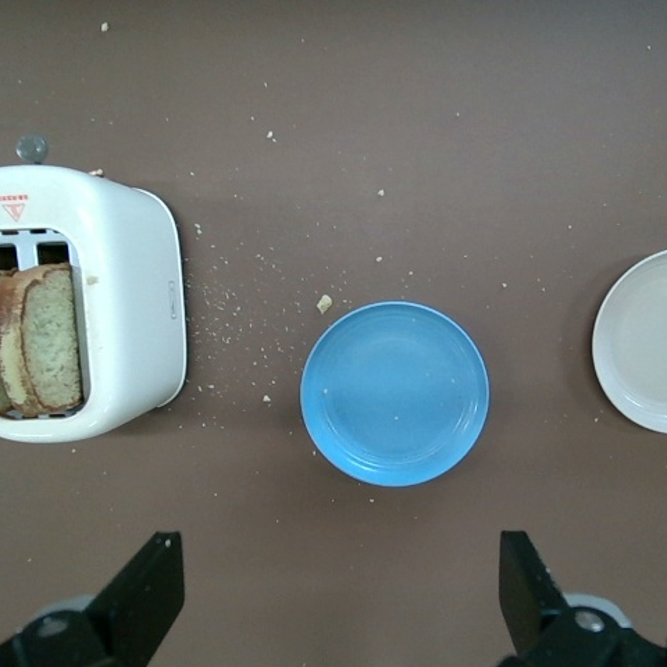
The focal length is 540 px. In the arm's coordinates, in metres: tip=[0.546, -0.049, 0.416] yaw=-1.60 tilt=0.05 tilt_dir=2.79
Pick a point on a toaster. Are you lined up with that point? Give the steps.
Toaster: at (136, 313)
Spot straight below the gripper: (373, 345)
Error right in the picture ≈ -0.199 m
Error up in the picture ≈ 0.048 m
Picture right, in the arm's axes = (cos(yaw), sin(yaw)) = (cos(-1.60), sin(-1.60)) = (-0.029, -1.000)
Picture up, in the arm's axes = (-sin(yaw), cos(yaw)) = (1.000, -0.029)
Move = error right × picture right + error up × picture up = -0.199 × (-0.029, -1.000) + 0.048 × (1.000, -0.029) = (0.054, 0.198) m
New position = tip + move = (0.546, -0.049) + (0.054, 0.198) = (0.600, 0.149) m
Length of the move = √(0.054² + 0.198²) = 0.205 m
Lined up (within 0.02 m)? 0.205 ≥ 0.02, so no
